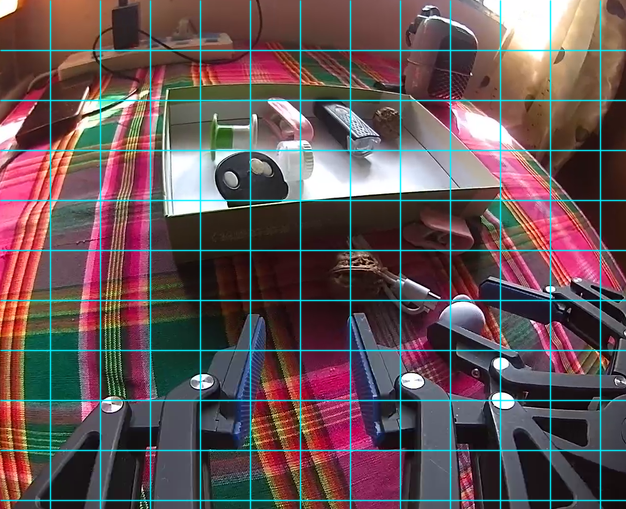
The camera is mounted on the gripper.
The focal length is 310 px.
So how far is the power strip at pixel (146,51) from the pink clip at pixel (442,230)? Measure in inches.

16.1 inches.

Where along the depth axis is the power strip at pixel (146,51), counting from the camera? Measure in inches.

11.6 inches.

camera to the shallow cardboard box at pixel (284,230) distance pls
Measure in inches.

6.2 inches.

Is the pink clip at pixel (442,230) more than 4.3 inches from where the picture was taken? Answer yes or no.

Yes.

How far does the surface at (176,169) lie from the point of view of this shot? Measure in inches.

7.5 inches.

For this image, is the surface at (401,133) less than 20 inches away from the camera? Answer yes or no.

Yes.

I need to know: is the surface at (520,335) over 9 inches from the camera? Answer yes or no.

No.

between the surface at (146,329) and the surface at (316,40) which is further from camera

The surface at (316,40).

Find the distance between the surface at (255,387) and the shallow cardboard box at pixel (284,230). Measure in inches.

3.4 inches.

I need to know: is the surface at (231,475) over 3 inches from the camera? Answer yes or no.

Yes.

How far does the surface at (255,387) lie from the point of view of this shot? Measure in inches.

3.6 inches.

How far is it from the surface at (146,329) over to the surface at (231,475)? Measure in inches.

3.0 inches.

